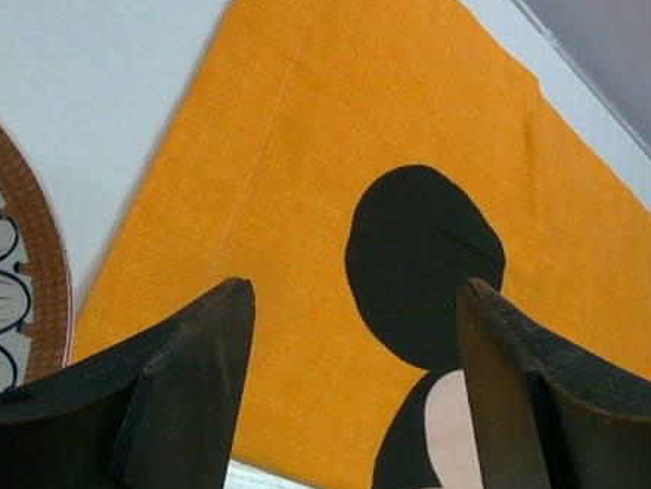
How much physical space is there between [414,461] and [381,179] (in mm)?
171

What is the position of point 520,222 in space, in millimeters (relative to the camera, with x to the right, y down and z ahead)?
(159, -18, 460)

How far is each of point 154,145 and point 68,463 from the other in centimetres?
23.0

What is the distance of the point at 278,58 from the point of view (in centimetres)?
34.1

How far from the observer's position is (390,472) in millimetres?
317

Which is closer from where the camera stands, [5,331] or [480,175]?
[5,331]

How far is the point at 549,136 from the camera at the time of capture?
54.1 centimetres

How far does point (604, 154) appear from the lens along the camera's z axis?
2.052 feet

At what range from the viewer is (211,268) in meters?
0.280

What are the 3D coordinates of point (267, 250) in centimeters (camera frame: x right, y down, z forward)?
(-2.9, 0.3, 30.3)

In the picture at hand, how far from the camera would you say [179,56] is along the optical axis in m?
0.300

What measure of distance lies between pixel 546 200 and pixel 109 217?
38.0cm

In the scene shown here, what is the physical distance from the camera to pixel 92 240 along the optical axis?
249 millimetres

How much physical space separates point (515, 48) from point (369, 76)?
24.1 centimetres

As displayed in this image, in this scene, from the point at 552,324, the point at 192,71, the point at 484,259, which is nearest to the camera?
the point at 192,71

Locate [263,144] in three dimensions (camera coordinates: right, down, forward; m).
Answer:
(-0.033, -0.055, 0.318)

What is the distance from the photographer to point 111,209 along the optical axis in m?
0.258

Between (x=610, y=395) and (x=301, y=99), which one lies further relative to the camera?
(x=301, y=99)

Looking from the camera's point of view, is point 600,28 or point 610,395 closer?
point 610,395

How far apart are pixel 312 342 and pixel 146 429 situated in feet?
0.729

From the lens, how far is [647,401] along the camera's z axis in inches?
2.59

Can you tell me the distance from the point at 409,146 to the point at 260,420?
212 millimetres

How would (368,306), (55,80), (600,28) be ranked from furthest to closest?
(600,28) > (368,306) > (55,80)
